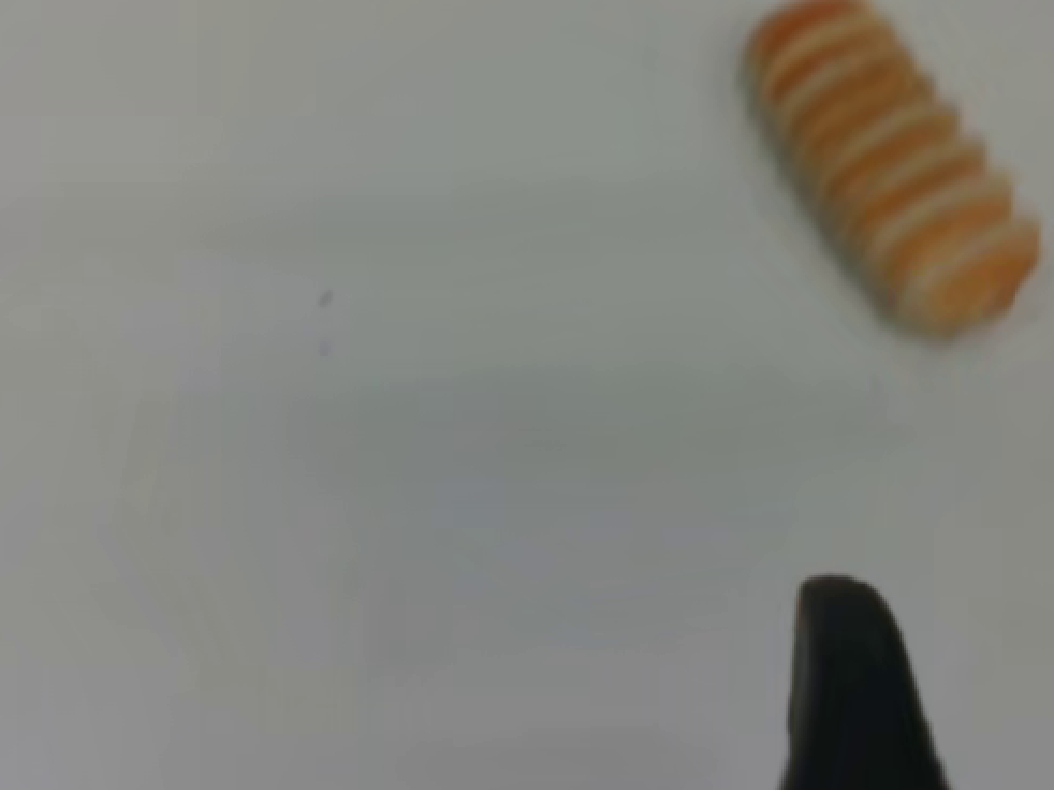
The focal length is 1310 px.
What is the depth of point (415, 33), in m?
0.52
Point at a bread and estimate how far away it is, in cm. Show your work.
Location: (902, 185)
Edge pixels: (776, 11), (997, 314)
Apparent size = √((997 − 776)² + (314 − 11)²) = 375 px
Physical size ≈ 13.1 cm
Distance = focal length × physical size / apparent size = 1310 × 13.1 / 375 = 45.8 cm
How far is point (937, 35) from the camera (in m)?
0.52
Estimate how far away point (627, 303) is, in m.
0.46
